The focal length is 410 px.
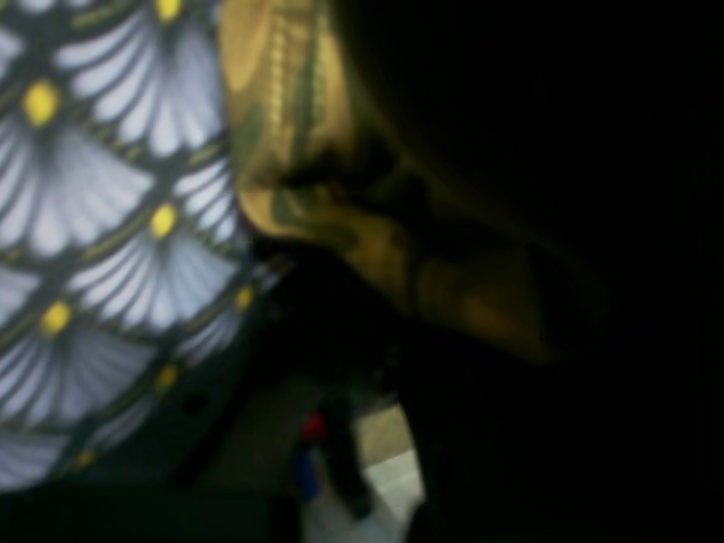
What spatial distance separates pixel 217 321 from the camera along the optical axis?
10.1 centimetres

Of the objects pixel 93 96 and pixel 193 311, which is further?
pixel 193 311

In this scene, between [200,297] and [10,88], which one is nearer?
[10,88]

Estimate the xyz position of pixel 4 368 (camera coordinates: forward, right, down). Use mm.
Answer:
(80, -71, 19)

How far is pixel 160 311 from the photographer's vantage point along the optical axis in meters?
0.093

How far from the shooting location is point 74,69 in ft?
0.225

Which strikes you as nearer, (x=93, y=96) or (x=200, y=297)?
(x=93, y=96)

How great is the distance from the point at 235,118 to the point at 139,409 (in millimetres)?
72

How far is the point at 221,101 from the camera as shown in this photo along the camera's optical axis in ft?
0.265

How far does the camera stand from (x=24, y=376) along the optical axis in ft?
0.270

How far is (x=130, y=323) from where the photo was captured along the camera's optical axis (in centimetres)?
9.0

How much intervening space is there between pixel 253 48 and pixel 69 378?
79mm

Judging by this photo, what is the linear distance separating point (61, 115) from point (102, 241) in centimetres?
2.4

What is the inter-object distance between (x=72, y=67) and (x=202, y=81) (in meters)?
0.021

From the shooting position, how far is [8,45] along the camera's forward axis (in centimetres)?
6.3

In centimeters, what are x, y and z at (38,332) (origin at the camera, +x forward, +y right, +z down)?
(8.1, -6.5, 1.2)

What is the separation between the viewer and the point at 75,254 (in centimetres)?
7.9

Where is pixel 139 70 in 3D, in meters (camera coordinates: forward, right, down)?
(0.074, -0.040, -0.037)

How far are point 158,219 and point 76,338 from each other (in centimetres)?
3.0

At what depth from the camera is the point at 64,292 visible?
0.265 feet
